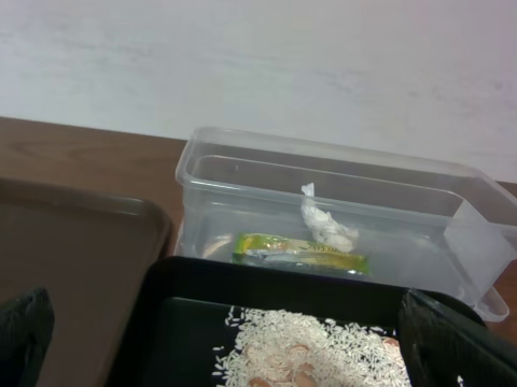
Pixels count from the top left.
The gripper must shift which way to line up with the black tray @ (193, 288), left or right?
left
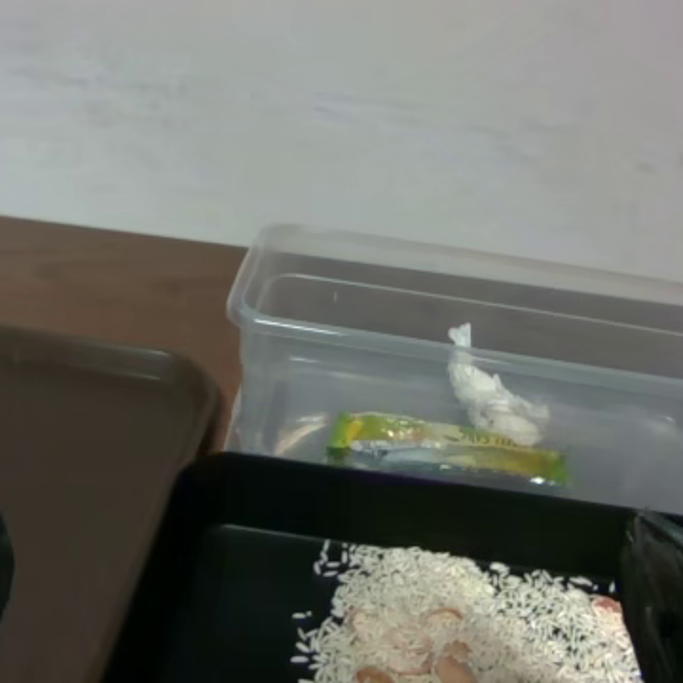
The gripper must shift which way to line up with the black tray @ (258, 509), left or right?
left
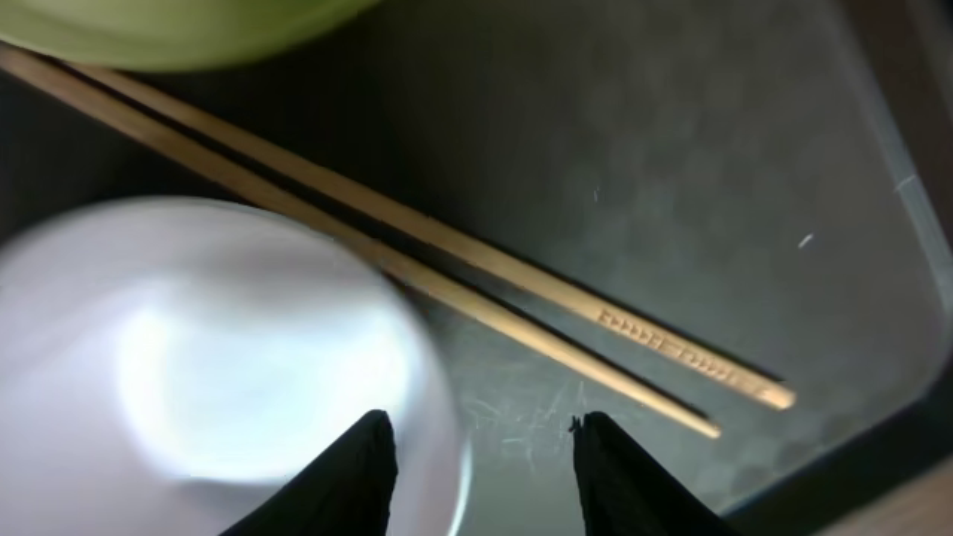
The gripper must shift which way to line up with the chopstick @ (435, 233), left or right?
left
